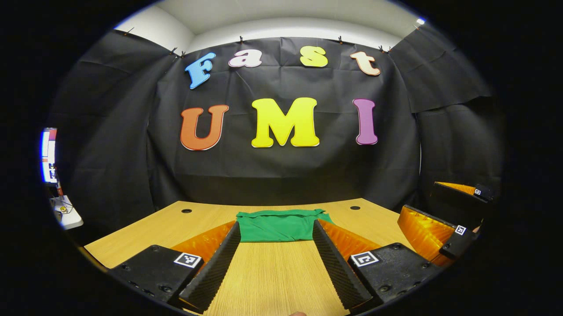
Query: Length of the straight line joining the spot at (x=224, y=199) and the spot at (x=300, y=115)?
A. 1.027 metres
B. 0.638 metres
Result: B
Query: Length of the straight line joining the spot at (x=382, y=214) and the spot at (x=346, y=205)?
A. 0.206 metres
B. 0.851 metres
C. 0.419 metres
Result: A
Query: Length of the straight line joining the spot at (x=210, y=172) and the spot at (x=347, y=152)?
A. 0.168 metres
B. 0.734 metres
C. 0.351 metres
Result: B
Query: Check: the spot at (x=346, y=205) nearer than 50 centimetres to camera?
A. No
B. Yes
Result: A
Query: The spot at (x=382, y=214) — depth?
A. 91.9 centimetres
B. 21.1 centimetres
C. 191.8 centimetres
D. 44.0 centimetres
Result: D
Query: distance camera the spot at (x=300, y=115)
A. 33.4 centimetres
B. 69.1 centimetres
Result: B
